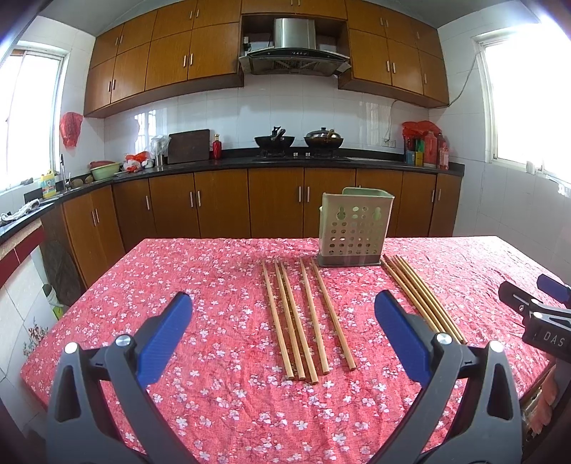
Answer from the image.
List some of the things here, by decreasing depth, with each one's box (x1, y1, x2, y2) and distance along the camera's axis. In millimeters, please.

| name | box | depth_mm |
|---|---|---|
| red bottle | [212, 134, 222, 160] | 1795 |
| red plastic bag | [401, 121, 442, 136] | 1787 |
| dark cutting board | [168, 129, 210, 165] | 1779 |
| red plastic bag | [125, 151, 150, 163] | 1736 |
| red bottle | [424, 131, 438, 168] | 1671 |
| black wok | [304, 136, 344, 150] | 1606 |
| black wok | [254, 136, 295, 151] | 1538 |
| stainless steel range hood | [239, 18, 350, 76] | 1214 |
| wooden chopstick | [392, 257, 460, 343] | 355 |
| wooden chopstick | [311, 258, 357, 371] | 220 |
| wooden chopstick | [300, 258, 330, 374] | 211 |
| wooden chopstick | [262, 261, 294, 380] | 198 |
| wooden chopstick | [280, 262, 318, 384] | 197 |
| wooden chopstick | [274, 261, 306, 380] | 196 |

